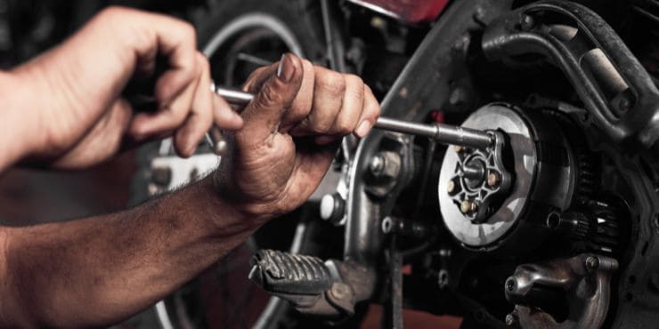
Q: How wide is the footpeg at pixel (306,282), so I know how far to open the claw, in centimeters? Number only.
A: 4.8
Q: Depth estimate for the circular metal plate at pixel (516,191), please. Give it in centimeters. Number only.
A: 91.8
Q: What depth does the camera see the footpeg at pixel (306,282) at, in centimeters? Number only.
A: 100.4
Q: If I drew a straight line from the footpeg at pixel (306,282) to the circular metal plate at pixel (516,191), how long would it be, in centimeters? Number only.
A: 20.4
